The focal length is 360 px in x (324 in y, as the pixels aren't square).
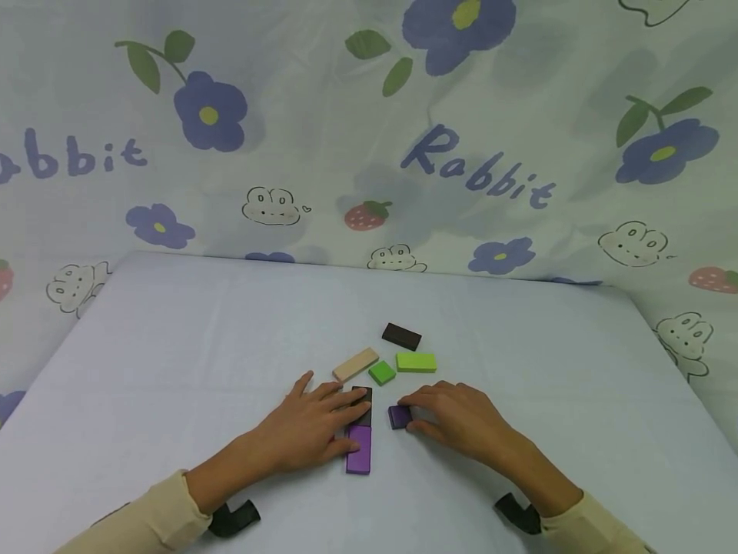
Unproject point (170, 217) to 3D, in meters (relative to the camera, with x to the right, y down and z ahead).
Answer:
(-0.345, -0.114, 0.603)

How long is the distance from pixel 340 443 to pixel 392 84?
0.479m

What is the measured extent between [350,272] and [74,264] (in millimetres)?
462

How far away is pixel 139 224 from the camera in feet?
2.024

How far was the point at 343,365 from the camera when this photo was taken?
54.7cm

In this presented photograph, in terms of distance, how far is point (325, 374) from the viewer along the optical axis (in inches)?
21.06

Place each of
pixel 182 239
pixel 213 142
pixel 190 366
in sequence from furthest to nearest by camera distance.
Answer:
pixel 182 239, pixel 190 366, pixel 213 142

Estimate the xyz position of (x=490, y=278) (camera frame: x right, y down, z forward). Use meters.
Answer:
(0.246, 0.003, 0.748)

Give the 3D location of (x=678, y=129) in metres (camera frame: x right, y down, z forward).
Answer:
(0.408, -0.217, 0.498)

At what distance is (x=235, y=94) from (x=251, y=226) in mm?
247

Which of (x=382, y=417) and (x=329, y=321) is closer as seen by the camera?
(x=382, y=417)

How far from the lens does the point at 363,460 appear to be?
1.479 feet

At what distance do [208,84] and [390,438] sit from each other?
0.548 metres

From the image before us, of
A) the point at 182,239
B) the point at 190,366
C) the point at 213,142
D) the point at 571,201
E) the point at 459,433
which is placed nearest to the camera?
the point at 459,433

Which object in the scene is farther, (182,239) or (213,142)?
(182,239)

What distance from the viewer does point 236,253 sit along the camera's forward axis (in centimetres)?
68.4

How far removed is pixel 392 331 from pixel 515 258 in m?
0.296

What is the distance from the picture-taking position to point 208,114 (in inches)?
17.28

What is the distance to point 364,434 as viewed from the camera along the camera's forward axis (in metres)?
0.473

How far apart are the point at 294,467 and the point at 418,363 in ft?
0.833

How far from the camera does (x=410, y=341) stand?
1.959 feet

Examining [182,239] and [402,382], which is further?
[182,239]

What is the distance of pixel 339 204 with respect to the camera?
0.576m
